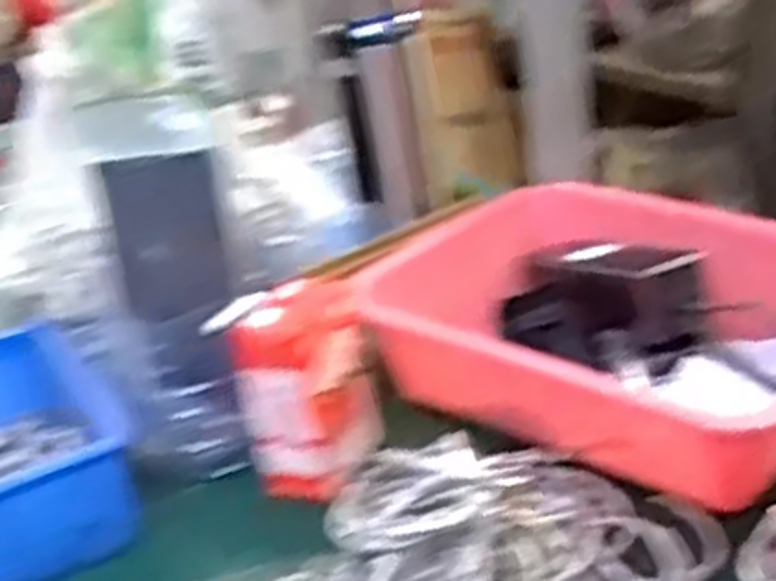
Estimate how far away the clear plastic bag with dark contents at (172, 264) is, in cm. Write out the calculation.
Opposite edges: (143, 97), (194, 479)
Real size ≈ 22.9 cm
Size in the image = √((194 − 143)² + (479 − 97)²) = 385 px
Focal length ≈ 1180 px
Depth = focal length × real size / size in the image = 1180 × 22.9 / 385 = 70.2 cm
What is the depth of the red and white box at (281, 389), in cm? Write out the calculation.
Opposite edges: (263, 291), (328, 501)
Real size ≈ 12.5 cm
Size in the image = √((328 − 263)² + (501 − 291)²) = 220 px
Depth = focal length × real size / size in the image = 1180 × 12.5 / 220 = 67.0 cm
